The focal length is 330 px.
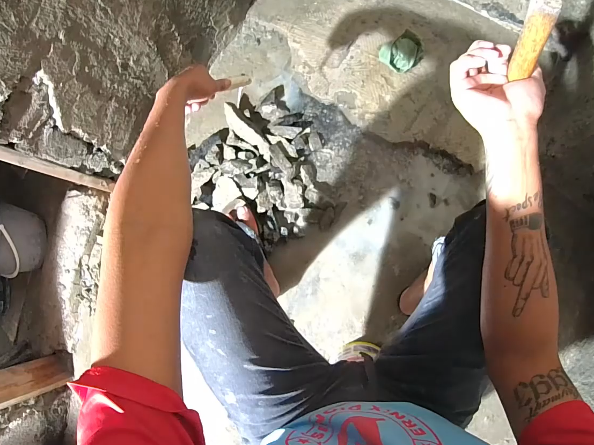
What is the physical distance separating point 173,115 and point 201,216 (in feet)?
0.44

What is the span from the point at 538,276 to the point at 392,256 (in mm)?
522

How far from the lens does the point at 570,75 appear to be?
600 mm

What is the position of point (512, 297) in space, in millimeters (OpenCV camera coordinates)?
(208, 75, 266)

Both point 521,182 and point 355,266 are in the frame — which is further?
point 355,266

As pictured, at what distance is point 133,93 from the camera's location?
0.68 meters

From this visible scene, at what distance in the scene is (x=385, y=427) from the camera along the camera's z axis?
0.28 meters

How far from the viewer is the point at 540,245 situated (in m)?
0.25

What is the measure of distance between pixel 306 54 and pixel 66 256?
0.92m

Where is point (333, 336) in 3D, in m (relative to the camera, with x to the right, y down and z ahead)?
(0.086, 0.282, 0.780)

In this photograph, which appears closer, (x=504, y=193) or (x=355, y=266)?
(x=504, y=193)

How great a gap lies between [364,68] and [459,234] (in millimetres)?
588

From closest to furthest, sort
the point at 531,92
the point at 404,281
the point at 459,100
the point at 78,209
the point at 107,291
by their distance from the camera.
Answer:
1. the point at 107,291
2. the point at 531,92
3. the point at 459,100
4. the point at 404,281
5. the point at 78,209

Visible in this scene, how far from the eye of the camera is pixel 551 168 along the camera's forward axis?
0.65 metres

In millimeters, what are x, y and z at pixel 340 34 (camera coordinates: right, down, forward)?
(107, -524, 806)

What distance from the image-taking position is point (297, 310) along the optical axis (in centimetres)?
79.8

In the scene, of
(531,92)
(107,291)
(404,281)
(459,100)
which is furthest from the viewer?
(404,281)

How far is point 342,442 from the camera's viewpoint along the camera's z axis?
0.31 m

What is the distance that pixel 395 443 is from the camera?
243 mm

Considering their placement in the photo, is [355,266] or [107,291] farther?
[355,266]

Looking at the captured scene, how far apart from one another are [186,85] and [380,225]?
560 millimetres

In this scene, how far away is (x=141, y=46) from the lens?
1.994 feet

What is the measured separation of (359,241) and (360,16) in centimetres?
63.3
